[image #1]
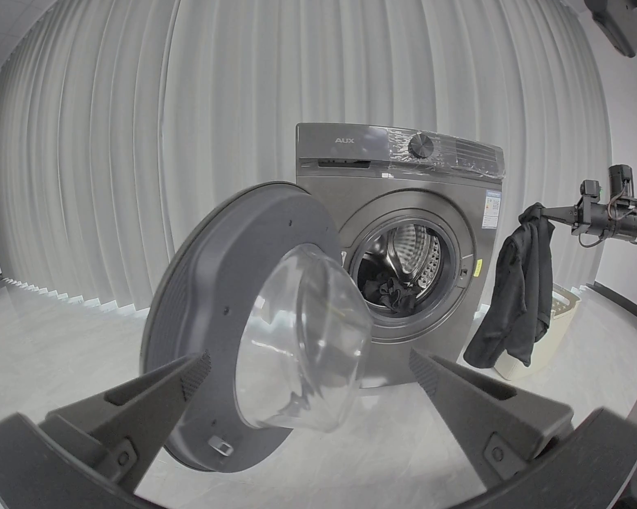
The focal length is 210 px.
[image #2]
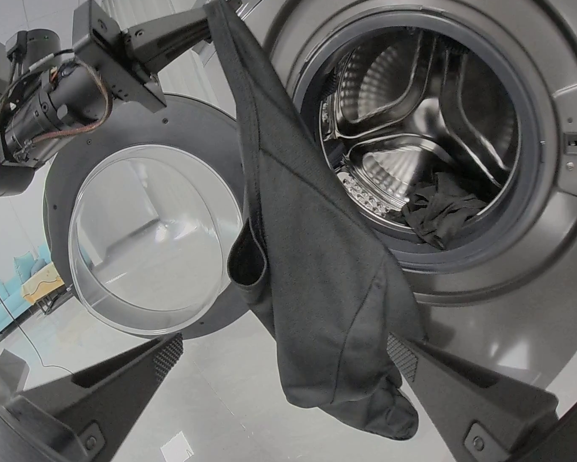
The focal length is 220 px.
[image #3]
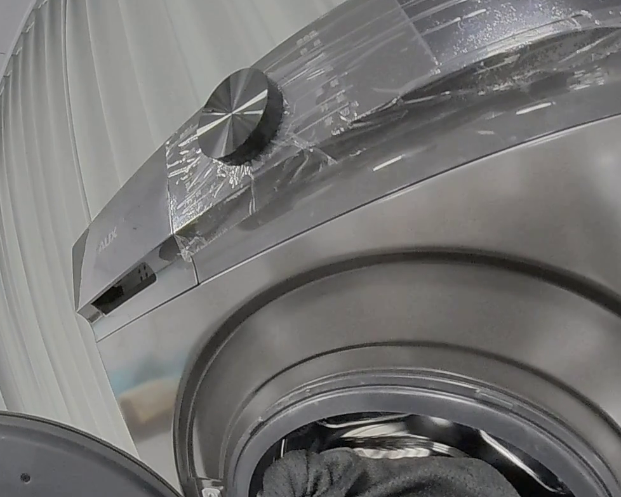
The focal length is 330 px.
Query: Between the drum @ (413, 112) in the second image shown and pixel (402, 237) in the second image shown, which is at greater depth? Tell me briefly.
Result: That's the drum @ (413, 112) in the second image shown.
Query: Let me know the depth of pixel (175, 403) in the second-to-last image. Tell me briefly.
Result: Close to 51.1 cm.
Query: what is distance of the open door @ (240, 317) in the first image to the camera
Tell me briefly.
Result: I'd say 19.0 cm.
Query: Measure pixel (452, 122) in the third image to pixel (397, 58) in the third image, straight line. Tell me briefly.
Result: Estimated: 4.3 cm.
